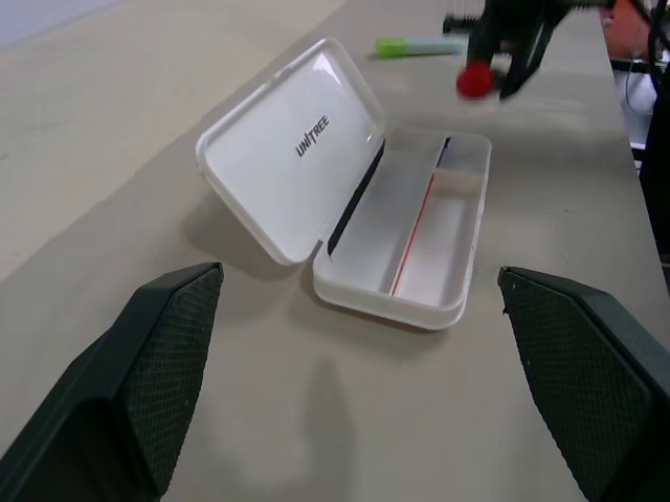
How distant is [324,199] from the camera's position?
0.264 metres

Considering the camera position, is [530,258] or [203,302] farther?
[530,258]

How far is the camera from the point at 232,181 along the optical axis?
20.9 centimetres

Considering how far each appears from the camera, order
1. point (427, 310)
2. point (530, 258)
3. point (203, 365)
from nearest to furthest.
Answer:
point (203, 365) < point (427, 310) < point (530, 258)

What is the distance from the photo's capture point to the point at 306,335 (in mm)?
217

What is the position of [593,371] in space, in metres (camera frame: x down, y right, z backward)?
(0.020, 0.043, -0.068)

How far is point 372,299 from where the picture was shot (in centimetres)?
21.5

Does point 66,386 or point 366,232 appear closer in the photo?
point 66,386

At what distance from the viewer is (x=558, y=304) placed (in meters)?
0.078

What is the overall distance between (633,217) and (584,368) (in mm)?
266

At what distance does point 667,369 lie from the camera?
0.061 metres

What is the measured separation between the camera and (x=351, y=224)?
0.906 ft

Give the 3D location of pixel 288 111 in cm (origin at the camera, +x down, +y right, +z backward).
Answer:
(-8.8, -2.9, -25.8)

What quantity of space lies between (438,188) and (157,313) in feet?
0.851

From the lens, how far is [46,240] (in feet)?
0.884

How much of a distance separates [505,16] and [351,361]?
23.5 cm

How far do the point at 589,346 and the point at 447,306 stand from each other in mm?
136

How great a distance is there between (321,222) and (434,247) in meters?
0.072

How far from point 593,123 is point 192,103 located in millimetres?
384

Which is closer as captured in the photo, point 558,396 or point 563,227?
point 558,396

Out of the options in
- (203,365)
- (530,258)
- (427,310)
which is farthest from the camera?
(530,258)

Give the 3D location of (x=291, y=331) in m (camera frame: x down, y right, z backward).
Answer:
(0.042, -0.023, -0.219)

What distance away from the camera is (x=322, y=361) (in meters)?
0.204
